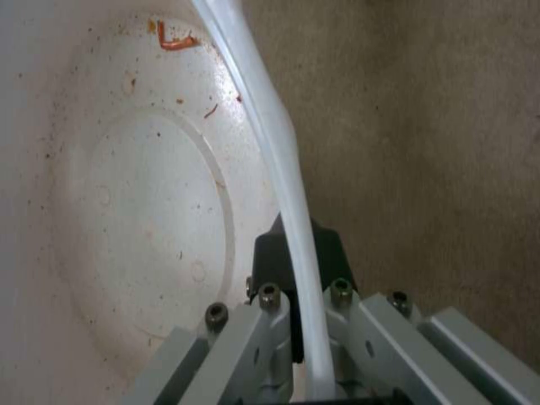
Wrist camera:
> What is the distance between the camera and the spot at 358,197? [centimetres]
About 75.4 cm
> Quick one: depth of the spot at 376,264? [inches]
About 30.1 in
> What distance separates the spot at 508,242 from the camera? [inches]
About 24.7 in
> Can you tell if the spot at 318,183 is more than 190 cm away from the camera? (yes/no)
No
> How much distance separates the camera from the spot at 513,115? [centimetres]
About 57.6 cm
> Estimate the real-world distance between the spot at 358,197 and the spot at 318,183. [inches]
About 4.5 in
